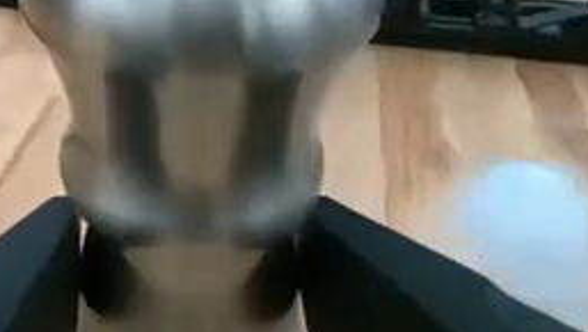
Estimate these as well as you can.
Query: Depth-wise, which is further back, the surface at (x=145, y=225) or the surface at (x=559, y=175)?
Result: the surface at (x=559, y=175)
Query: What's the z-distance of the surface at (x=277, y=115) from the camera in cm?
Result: about 7.6cm
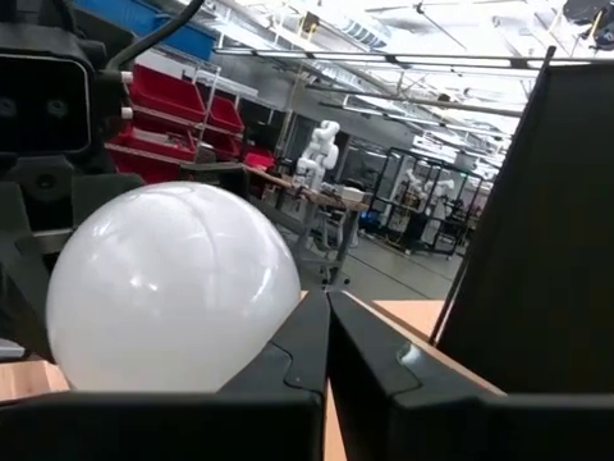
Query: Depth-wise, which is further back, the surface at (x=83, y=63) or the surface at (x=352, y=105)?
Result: the surface at (x=352, y=105)
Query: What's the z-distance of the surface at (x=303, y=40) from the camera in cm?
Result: about 482.4cm
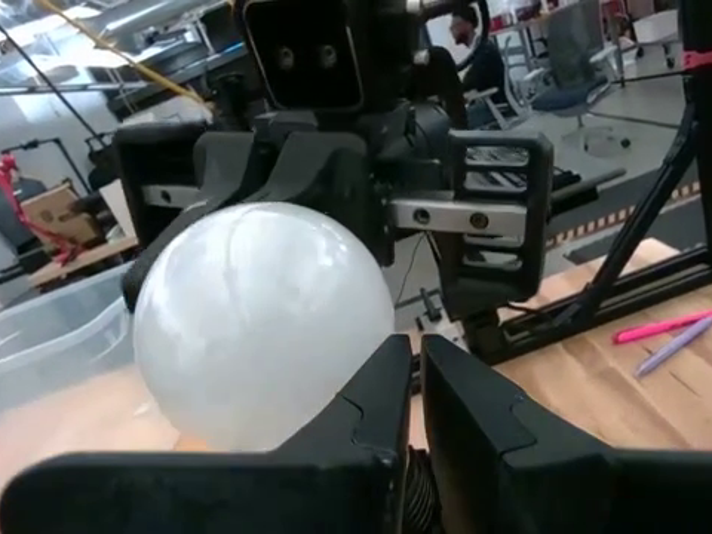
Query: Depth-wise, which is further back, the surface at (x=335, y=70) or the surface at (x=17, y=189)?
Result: the surface at (x=17, y=189)
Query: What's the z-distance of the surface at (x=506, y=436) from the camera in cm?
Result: about 6.1cm
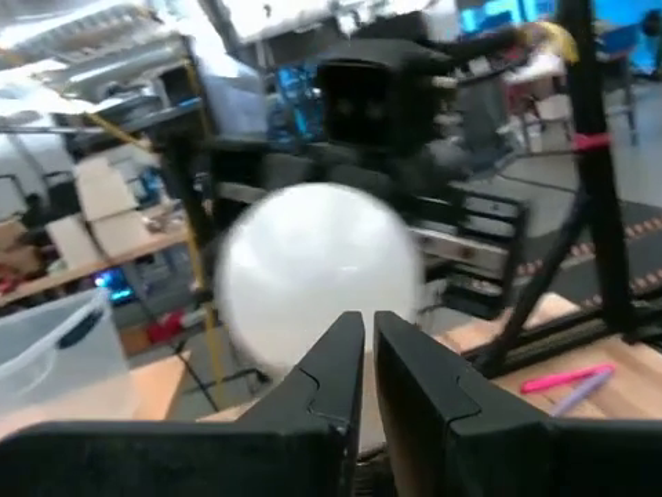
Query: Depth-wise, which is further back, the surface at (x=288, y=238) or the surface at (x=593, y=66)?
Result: the surface at (x=593, y=66)
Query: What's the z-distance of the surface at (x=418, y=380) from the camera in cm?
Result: about 7.1cm
